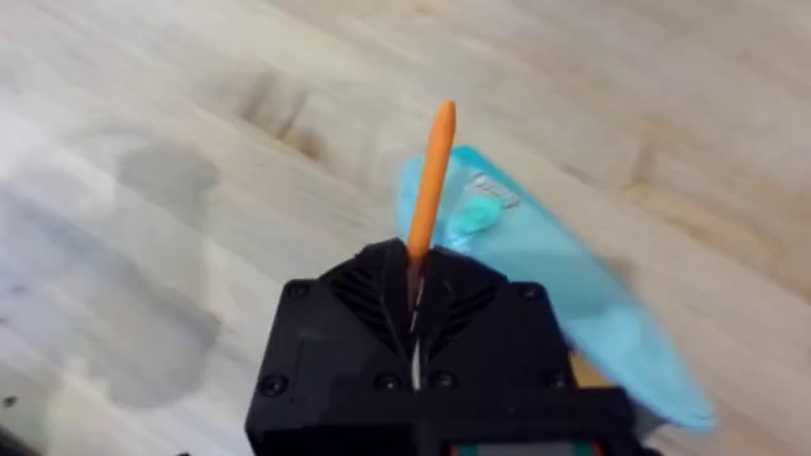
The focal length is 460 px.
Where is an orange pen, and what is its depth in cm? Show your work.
Location: (430, 179)
Endpoints: (411, 273), (448, 102)
Span in the image = sqrt((448 - 411)**2 + (273 - 102)**2) = 175 px
True span ~ 7.3 cm
Depth = focal length * true span / span in the image = 460 * 7.3 / 175 = 19.2 cm
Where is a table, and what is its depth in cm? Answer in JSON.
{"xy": [153, 152], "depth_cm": 36.6}
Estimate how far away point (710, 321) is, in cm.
32.7
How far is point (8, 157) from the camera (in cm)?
37.3
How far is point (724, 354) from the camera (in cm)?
32.4
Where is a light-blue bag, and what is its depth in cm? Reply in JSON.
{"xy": [570, 298], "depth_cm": 25.5}
